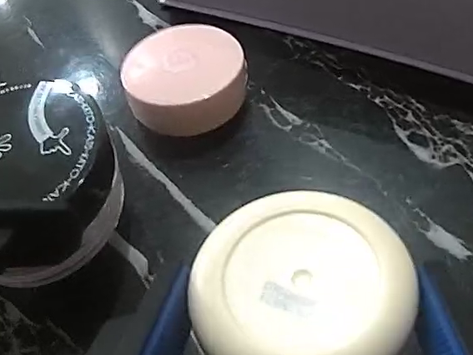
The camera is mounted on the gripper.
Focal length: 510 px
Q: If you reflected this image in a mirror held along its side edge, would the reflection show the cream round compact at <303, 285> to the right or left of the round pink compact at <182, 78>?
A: Left
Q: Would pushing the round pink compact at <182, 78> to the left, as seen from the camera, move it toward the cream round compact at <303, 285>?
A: No
